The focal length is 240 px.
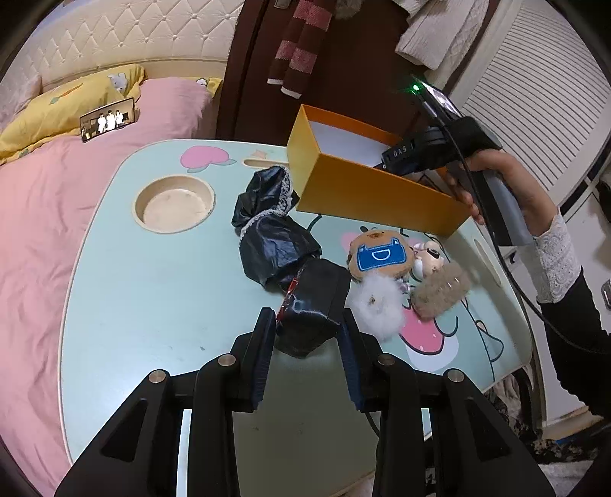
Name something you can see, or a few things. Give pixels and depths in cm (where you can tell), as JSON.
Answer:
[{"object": "mint table", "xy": [152, 298], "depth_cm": 13.5}, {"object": "black box", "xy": [313, 301], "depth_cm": 10.9}, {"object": "blue bib", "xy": [382, 256], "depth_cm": 17.7}, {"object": "pink bed", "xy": [57, 190]}, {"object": "brown furry clip", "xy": [440, 288], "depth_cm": 18.3}, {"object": "crumpled black bag", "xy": [275, 237], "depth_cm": 14.6}]

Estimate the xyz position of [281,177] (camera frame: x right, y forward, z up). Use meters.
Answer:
(-0.015, 0.152, 0.053)

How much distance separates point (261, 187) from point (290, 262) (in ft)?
0.182

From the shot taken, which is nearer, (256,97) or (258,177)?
(258,177)

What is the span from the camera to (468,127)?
0.150m

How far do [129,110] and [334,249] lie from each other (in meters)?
0.605

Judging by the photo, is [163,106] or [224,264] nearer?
[224,264]

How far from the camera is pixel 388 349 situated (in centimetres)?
16.9

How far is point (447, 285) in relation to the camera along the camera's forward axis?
0.596 ft

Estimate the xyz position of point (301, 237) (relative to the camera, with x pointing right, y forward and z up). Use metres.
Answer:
(-0.001, 0.151, 0.012)

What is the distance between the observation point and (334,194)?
0.703 ft

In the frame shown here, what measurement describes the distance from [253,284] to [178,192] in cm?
12.9

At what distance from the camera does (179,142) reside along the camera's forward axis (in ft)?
0.811

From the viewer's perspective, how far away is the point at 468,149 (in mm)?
164

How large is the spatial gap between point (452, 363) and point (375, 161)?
0.953ft

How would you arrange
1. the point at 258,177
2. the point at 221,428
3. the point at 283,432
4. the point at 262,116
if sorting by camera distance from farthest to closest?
the point at 262,116, the point at 258,177, the point at 283,432, the point at 221,428

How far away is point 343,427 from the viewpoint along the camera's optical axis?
0.124 m

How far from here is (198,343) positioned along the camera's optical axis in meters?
0.131
